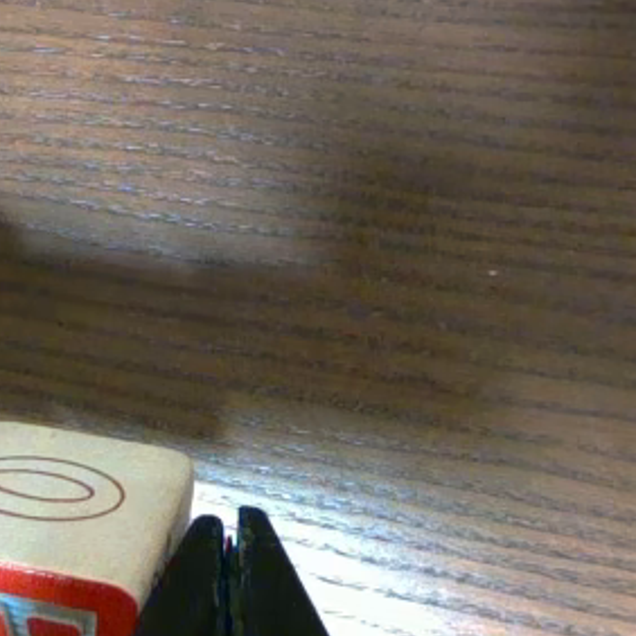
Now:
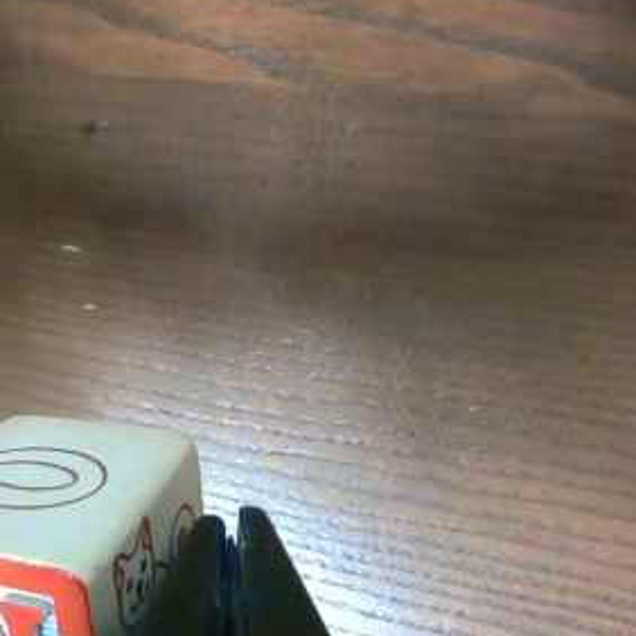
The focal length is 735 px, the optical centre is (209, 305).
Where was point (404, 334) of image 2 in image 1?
[389, 159]
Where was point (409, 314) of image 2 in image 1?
[396, 126]
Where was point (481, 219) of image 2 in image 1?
out of view
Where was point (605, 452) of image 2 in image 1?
out of view
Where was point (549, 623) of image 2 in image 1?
[596, 590]
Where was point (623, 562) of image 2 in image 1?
out of view
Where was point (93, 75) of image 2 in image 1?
out of view
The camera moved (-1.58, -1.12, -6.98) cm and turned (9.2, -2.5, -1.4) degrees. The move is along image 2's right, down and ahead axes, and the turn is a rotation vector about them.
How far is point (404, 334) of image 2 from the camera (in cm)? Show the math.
Match in image 1: (389, 159)
Lens distortion: small
With the camera's turn undone = (389, 159) rotated by (-9.2, 2.5, 1.4) degrees = (422, 283)
Shift in y = 283 - 334 = -51 px
Pixels from centre = 283 - 305 = -22 px
Depth = (focal length * move down - pixels from centre * move ahead) / shift = (735 * (-1.12) - (-22) * (-6.98)) / (-51) = (-823.2 - 153.56) / (-51) = -976.76 / (-51) = 19.2 cm
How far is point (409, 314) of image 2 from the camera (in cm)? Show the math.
Match in image 1: (396, 126)
Lens distortion: small
With the camera's turn undone = (396, 126) rotated by (-9.2, 2.5, 1.4) degrees = (428, 251)
Shift in y = 251 - 314 = -63 px
Pixels from centre = 251 - 305 = -54 px
Depth = (focal length * move down - pixels from centre * move ahead) / shift = (735 * (-1.12) - (-54) * (-6.98)) / (-63) = (-823.2 - 376.92) / (-63) = -1200.12 / (-63) = 19.0 cm
